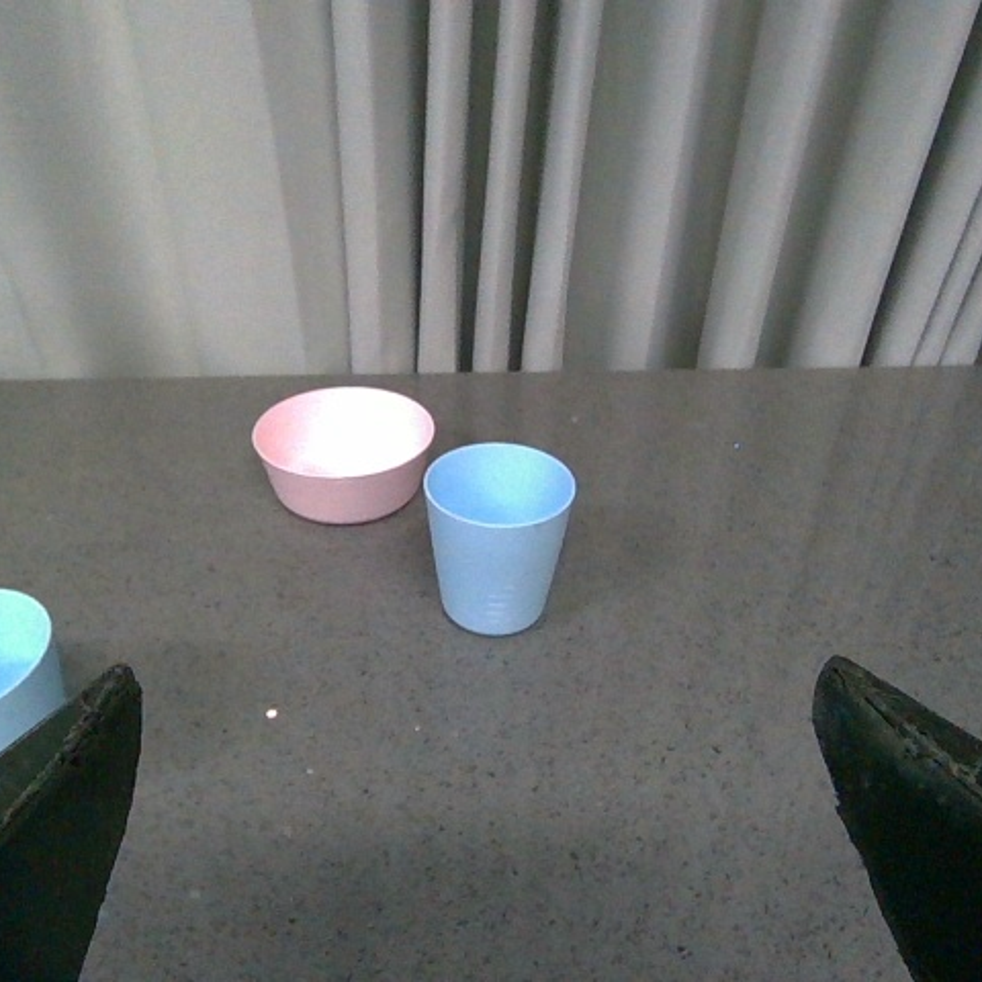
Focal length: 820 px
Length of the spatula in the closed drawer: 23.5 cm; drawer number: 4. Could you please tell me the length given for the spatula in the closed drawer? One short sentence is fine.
The spatula's length is given as 23.5 cm.
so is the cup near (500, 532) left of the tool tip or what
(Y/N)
N
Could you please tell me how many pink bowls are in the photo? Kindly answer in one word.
One
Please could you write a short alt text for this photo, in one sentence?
Plastic tableware in pastel colours sits on a dark speckled surface, seen from between two gripper fingers.
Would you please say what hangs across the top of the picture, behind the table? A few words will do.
A light grey curtain
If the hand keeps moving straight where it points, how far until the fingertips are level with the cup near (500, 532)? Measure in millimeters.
252 millimetres
